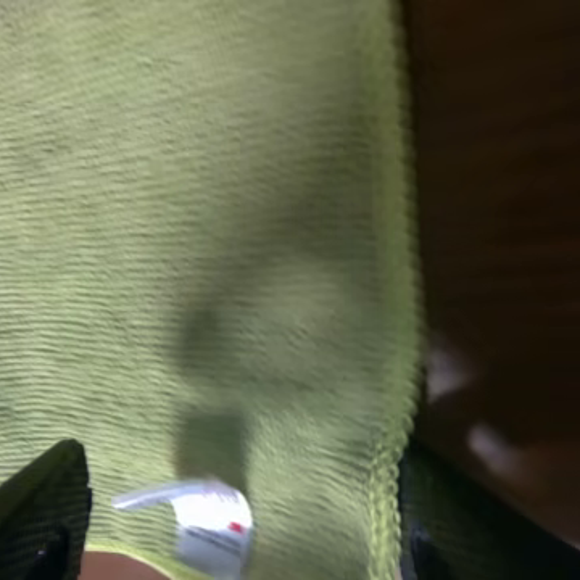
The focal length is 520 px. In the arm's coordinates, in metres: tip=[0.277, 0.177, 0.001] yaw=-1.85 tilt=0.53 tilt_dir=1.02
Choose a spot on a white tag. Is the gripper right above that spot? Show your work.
White tag: pixel (210, 505)
Where the gripper would land: (263, 447)
Error right in the image ≈ -0.013 m
Error up in the image ≈ -0.020 m
Image right, in the arm's axes = (cos(yaw), sin(yaw)) = (cos(-1.85), sin(-1.85)) = (-0.276, -0.961)
Image up, in the arm's axes = (-sin(yaw), cos(yaw)) = (0.961, -0.276)
Move = error right × image right + error up × image up = -0.013 × (-0.276, -0.961) + (-0.020) × (0.961, -0.276) = (-0.016, 0.018) m
Target = tip + move = (0.277, 0.177) + (-0.016, 0.018) = (0.261, 0.195) m
Distance to move = √((-0.016)² + 0.018²) = 0.024 m
Lined up (within 0.02 m)? 0.024 ≥ 0.02, so no
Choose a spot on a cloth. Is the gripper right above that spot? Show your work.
Cloth: pixel (66, 192)
Where the gripper would land: (263, 447)
Error right in the image ≈ -0.051 m
Error up in the image ≈ 0.048 m
Image right, in the arm's axes = (cos(yaw), sin(yaw)) = (cos(-1.85), sin(-1.85)) = (-0.276, -0.961)
Image up, in the arm's axes = (-sin(yaw), cos(yaw)) = (0.961, -0.276)
Move = error right × image right + error up × image up = -0.051 × (-0.276, -0.961) + 0.048 × (0.961, -0.276) = (0.060, 0.036) m
Target = tip + move = (0.277, 0.177) + (0.060, 0.036) = (0.337, 0.213) m
Distance to move = √(0.060² + 0.036²) = 0.070 m
Lined up (within 0.02 m)? 0.070 ≥ 0.02, so no
